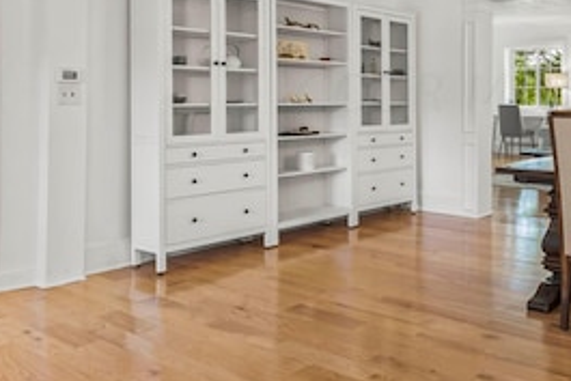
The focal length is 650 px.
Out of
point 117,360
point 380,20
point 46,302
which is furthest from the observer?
point 380,20

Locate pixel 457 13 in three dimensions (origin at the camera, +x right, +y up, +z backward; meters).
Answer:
(1.68, 1.73, -6.10)

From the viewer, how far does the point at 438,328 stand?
3316 millimetres

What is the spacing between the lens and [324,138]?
6.09m

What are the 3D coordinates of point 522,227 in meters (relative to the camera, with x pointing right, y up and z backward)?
(2.08, -0.34, -5.58)

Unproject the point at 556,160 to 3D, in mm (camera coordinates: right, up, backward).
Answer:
(1353, 138, -3096)

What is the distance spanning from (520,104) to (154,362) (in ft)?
30.7

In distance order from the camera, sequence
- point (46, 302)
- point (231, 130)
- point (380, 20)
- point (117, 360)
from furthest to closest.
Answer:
point (380, 20) → point (231, 130) → point (46, 302) → point (117, 360)

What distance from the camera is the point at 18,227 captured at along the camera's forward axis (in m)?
4.55

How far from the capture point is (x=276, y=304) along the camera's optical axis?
3.88 metres

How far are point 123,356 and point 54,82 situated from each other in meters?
1.96

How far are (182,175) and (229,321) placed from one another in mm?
1463

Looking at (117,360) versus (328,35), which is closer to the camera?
(117,360)

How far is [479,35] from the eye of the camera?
606 centimetres

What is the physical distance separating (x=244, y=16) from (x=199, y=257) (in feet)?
5.96

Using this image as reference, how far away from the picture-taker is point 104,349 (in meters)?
3.39

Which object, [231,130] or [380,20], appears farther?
[380,20]

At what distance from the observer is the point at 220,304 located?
395 cm

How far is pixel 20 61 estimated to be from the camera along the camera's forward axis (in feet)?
14.5

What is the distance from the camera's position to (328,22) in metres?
5.98

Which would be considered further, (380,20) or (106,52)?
(380,20)

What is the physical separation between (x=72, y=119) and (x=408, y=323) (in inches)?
100

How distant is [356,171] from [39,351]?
3214mm
